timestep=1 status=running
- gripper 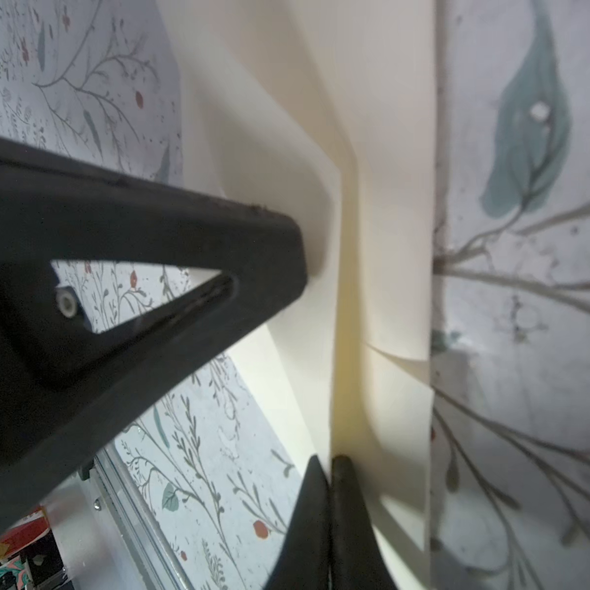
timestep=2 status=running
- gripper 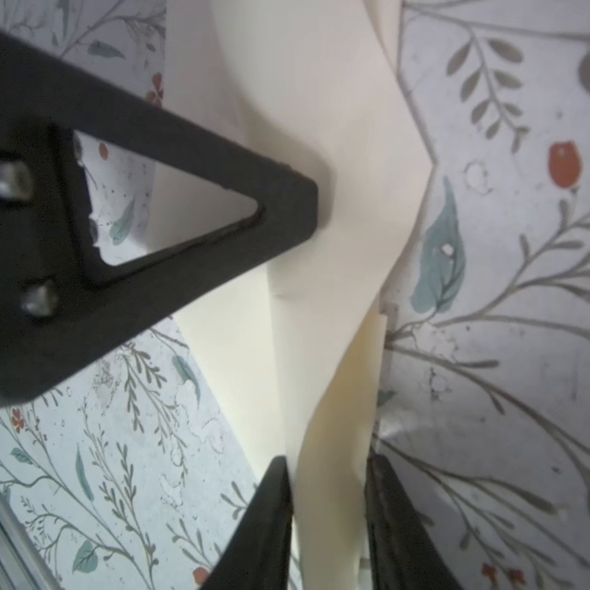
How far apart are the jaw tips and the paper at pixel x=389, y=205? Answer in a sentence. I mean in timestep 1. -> The paper at pixel x=389, y=205 is located 72 mm from the end effector's fingertips.
